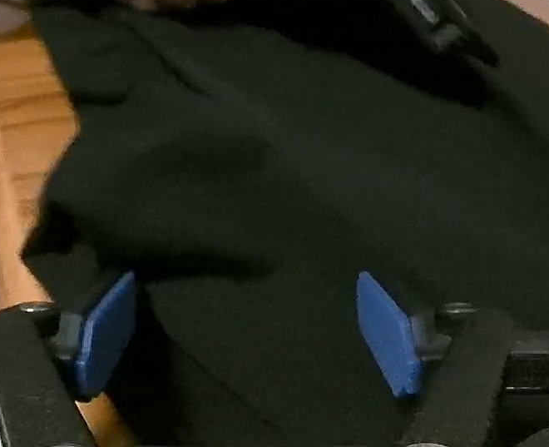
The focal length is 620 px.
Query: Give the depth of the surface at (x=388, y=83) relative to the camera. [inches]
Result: 9.9 in
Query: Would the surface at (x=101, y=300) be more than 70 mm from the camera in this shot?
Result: Yes
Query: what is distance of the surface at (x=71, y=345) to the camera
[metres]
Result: 0.092 m
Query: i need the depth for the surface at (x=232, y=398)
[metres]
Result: 0.137 m
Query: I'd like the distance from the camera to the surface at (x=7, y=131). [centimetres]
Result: 21.7 cm
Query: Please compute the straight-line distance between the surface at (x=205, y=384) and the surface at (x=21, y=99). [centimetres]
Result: 15.2 cm
